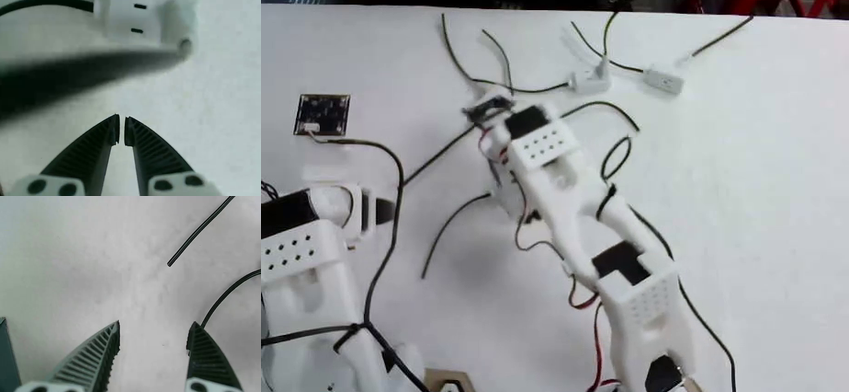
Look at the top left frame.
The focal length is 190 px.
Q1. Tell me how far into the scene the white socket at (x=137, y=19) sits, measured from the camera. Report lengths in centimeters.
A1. Around 12.2 cm.

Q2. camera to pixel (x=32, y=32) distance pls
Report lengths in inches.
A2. Around 5.0 in.

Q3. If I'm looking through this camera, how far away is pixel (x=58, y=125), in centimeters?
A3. Around 17.0 cm.

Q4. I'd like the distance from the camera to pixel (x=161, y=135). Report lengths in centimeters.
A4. Around 17.5 cm.

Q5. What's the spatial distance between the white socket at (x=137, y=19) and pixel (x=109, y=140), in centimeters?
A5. Around 7.8 cm.

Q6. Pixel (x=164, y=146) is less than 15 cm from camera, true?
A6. Yes.

